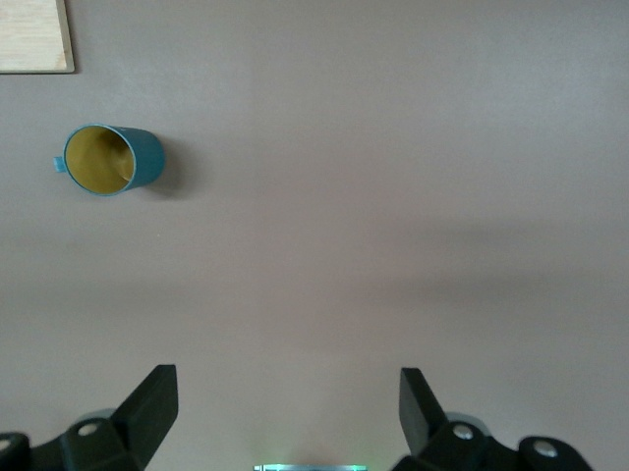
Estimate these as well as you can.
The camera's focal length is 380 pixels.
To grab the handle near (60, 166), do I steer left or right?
left

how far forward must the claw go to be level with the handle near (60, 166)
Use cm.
30.6

